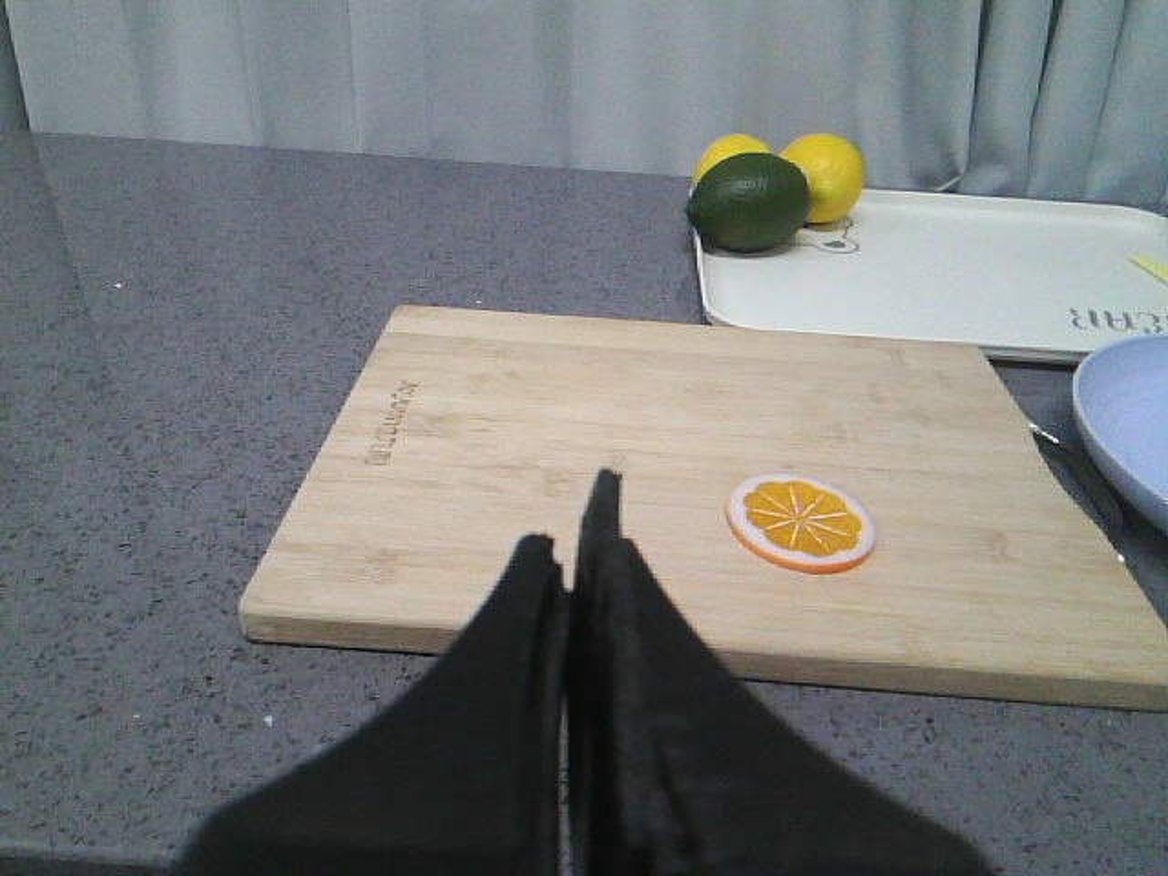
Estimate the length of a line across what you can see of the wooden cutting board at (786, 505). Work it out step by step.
Real size ≈ 32.5 cm
Endpoints: (312, 469), (1096, 530)
Apparent size = √((1096 − 312)² + (530 − 469)²) = 786 px
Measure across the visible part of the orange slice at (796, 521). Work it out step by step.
Real size ≈ 5.9 cm
Endpoints: (728, 499), (873, 547)
Apparent size = √((873 − 728)² + (547 − 499)²) = 153 px
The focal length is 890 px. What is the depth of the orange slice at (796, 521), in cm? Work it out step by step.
Distance = focal length × real size ÷ apparent size = 890 × 5.9 ÷ 153 = 34.3 cm
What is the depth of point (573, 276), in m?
0.60
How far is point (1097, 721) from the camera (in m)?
0.31
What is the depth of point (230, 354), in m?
0.49
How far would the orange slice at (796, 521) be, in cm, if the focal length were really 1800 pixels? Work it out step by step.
Distance = focal length × real size ÷ apparent size = 1800 × 5.9 ÷ 153 = 69.4 cm
